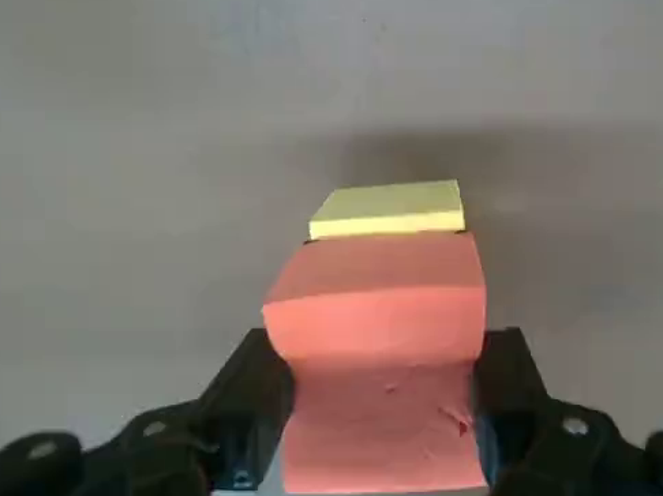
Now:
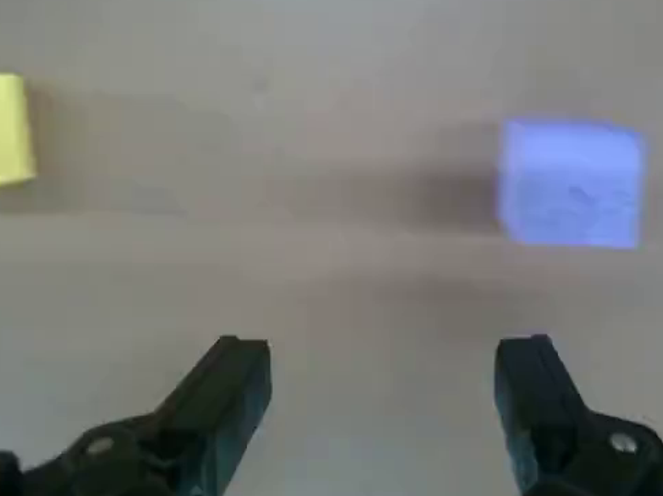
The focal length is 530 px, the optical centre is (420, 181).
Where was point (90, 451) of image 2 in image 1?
on the gripper
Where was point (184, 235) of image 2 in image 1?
[638, 331]
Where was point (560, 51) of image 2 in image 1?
out of view
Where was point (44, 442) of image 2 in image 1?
out of view
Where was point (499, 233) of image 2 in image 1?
out of view
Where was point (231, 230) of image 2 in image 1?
out of view
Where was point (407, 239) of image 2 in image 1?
out of view
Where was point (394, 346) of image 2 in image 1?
out of view
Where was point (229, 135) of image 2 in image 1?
out of view
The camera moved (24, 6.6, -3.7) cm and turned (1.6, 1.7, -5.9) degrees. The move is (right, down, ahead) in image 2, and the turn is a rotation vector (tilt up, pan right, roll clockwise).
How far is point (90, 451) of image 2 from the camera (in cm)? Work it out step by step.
Match in image 1: it moves with the camera, so can't triangulate
Depth by eye ≈ 8.9 cm
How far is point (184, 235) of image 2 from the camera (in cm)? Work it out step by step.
Match in image 1: (638, 331)
Lens distortion: small
Without the rotation = (638, 331) rotated by (-1.6, -1.7, 5.9) degrees = (604, 366)
Disparity in x = 604 − 184 = 420 px
Pixels from centre = 604 − 420 = 184 px
Depth = (focal length × move right − pixels from centre × move ahead) / disparity = (530 × 24 − 184 × (-3.7)) / 420 = (12720 − (-680.8)) / 420 = 13400.8 / 420 = 31.9 cm
